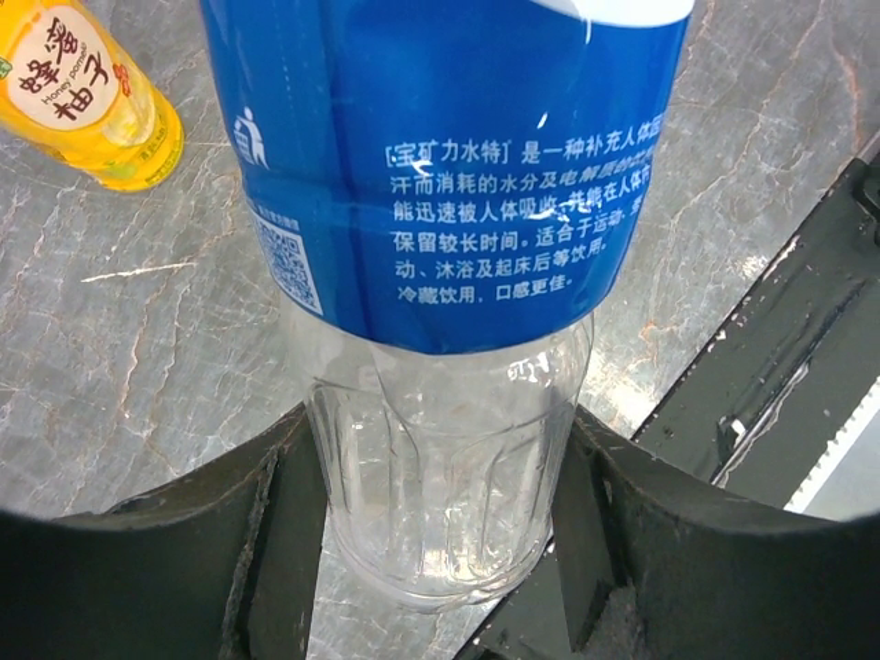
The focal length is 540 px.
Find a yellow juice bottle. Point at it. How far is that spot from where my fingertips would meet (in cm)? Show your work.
Where the fingertips would meet: at (440, 402), depth ~ 14.9 cm
Yellow juice bottle: at (74, 95), depth ~ 23.4 cm
Forward = object depth - fingertip depth = 23.4 - 14.9 = 8.5 cm
Right of the fingertips ~ -16.2 cm
Down from the fingertips ~ -12.3 cm
Total distance = sqrt(forward**2 + right**2 + down**2) = sqrt(8.5**2 + (-16.2)**2 + (-12.3)**2) = 22.0 cm
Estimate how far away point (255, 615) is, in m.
0.081
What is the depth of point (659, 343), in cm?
37.1
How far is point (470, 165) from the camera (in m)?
0.061
